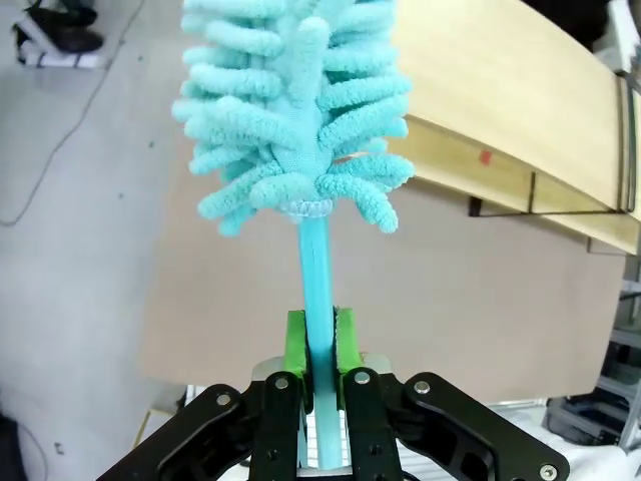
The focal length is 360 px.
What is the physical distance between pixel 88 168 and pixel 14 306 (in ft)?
2.393

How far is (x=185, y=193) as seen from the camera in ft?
1.826

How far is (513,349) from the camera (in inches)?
28.72

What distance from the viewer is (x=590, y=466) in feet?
1.964

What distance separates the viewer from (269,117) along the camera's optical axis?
3.51 inches

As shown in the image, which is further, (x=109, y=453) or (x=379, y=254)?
(x=109, y=453)

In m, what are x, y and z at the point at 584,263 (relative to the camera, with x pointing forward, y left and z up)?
(0.773, -0.671, -0.041)

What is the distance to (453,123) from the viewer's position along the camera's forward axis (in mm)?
284

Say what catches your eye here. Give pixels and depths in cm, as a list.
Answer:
- shelves (501, 90): 29.4 cm
- teal duster (295, 111): 9.2 cm

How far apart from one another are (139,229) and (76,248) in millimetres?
304

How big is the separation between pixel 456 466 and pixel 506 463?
2.1cm

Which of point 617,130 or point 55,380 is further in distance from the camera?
point 55,380

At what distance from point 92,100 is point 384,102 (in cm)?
164.2

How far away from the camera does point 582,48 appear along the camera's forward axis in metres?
0.321

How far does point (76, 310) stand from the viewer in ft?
4.194

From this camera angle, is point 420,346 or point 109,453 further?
point 109,453

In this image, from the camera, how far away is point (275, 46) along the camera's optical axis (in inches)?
3.35

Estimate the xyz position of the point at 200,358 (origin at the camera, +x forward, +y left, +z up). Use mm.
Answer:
(576, 209, -189)
